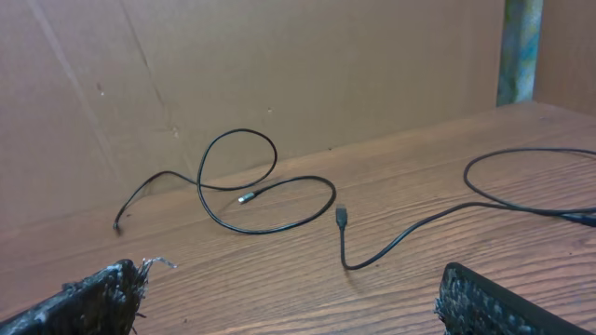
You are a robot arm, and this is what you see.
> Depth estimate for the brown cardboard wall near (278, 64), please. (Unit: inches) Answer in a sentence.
The brown cardboard wall near (278, 64) has a depth from the camera of 22.3 inches.
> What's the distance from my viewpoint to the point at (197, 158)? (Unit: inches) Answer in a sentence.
In this image, the depth of the point at (197, 158) is roughly 24.6 inches.
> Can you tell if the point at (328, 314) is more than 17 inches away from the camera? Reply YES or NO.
NO
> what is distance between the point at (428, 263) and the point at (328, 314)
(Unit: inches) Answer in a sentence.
In the real scene, the point at (428, 263) and the point at (328, 314) are separated by 4.7 inches, point to point.
